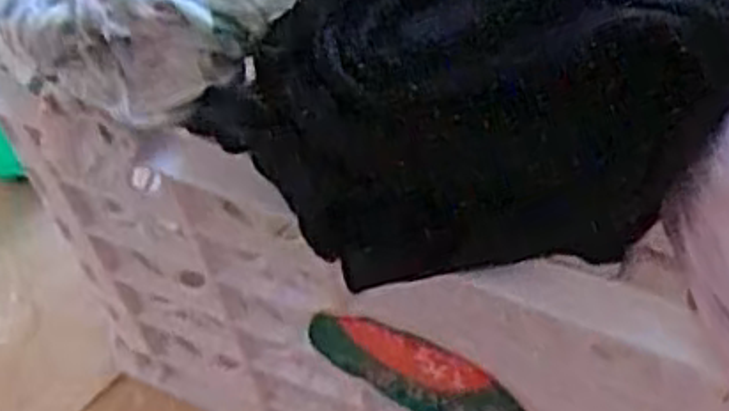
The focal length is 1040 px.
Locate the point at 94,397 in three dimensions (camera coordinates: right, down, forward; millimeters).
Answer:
(-159, 113, 667)

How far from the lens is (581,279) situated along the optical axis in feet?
1.181

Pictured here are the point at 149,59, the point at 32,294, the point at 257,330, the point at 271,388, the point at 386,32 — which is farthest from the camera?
the point at 32,294

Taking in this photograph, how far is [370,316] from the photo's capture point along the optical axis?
478 mm

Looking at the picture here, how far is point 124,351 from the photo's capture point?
67.7cm

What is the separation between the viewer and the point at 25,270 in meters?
0.737

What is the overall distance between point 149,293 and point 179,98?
19.1 cm

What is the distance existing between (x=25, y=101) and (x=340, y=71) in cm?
14.1

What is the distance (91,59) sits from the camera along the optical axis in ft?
1.372

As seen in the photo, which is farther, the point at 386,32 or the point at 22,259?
the point at 22,259

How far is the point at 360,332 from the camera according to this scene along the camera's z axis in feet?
1.632

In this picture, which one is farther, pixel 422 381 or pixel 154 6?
pixel 422 381

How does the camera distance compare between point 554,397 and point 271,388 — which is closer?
point 554,397

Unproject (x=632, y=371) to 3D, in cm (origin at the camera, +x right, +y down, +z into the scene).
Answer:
(9.8, 6.1, 37.8)

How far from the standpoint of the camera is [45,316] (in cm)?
72.4

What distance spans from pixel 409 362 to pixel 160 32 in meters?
0.189

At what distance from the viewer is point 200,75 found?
42.8 cm

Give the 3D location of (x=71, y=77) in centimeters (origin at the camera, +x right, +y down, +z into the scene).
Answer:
(-11.5, -5.2, 42.7)

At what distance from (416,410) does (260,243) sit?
0.125m

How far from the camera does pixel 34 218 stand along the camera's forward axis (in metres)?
0.755

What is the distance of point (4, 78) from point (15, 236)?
0.999 ft

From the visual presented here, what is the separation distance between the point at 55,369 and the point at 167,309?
13.3 cm

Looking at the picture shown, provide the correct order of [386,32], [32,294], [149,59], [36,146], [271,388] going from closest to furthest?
[386,32]
[149,59]
[36,146]
[271,388]
[32,294]
